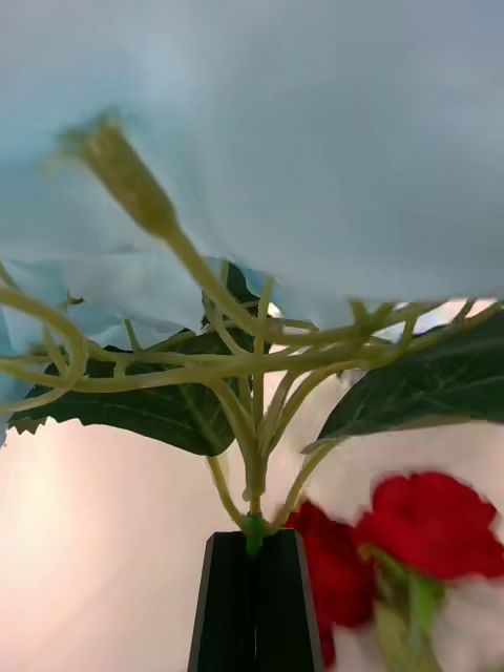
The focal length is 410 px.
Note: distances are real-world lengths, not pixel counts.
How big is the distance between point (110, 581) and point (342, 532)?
0.26 meters

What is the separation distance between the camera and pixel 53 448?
585 millimetres

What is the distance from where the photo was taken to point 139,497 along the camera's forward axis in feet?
1.49

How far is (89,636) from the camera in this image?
1.255ft

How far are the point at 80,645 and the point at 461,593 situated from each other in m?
0.34

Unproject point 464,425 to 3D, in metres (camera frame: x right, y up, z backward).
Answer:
(0.175, -0.071, -0.329)

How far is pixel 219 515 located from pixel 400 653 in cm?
19.1

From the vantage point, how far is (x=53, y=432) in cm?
61.1

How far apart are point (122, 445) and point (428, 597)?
378mm

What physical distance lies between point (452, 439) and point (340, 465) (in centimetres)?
9.3

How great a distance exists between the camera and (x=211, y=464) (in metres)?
0.43

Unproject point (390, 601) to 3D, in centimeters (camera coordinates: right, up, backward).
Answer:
(9.4, -17.2, -26.6)

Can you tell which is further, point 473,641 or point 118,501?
point 118,501

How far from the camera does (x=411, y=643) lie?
238mm

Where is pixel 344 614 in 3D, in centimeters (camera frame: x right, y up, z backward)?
(6.1, -17.2, -25.3)

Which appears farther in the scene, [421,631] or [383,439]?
[383,439]

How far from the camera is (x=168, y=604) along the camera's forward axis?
362 mm

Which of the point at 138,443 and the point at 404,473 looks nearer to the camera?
the point at 404,473

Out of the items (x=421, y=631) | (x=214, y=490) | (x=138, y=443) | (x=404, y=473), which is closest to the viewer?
(x=421, y=631)

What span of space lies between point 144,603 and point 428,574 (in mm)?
260

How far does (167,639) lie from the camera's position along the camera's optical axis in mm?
344

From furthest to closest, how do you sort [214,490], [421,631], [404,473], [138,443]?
1. [138,443]
2. [214,490]
3. [404,473]
4. [421,631]

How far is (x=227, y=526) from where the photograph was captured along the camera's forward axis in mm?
378
